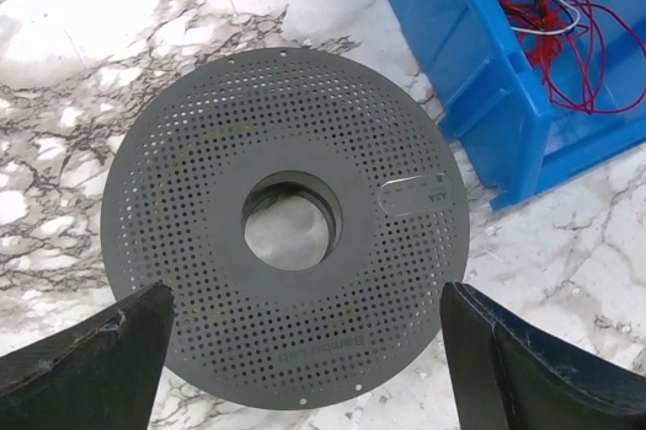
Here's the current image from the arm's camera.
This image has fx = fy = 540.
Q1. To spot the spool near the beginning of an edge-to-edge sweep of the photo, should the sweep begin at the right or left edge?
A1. Left

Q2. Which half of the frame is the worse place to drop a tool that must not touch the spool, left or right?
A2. Left

